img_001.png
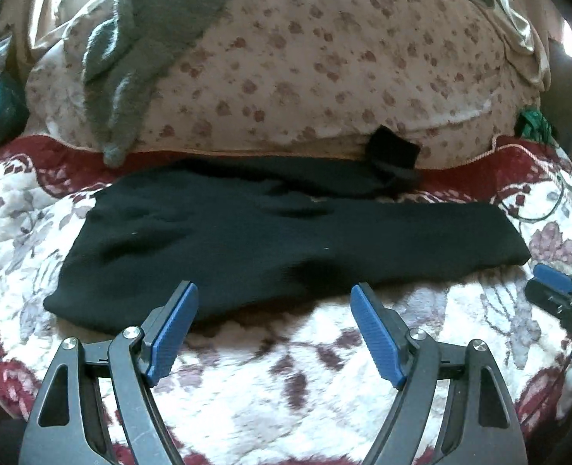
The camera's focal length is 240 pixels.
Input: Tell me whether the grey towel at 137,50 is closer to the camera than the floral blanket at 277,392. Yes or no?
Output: No.
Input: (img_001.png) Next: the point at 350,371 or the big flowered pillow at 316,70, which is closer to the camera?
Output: The point at 350,371.
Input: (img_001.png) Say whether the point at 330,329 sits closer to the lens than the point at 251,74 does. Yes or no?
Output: Yes.
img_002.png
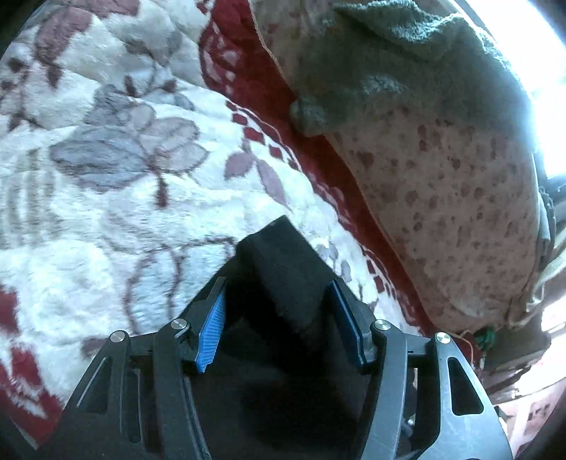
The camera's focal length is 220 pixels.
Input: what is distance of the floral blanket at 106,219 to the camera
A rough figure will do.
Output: Roughly 99 mm.
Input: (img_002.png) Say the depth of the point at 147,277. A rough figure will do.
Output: Roughly 106 mm.
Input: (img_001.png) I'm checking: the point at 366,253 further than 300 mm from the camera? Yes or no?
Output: No.
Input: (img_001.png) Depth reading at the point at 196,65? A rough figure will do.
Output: Roughly 359 mm.
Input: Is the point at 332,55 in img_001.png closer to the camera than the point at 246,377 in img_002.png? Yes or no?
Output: No.
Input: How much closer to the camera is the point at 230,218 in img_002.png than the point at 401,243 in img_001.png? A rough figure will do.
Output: 73 mm.
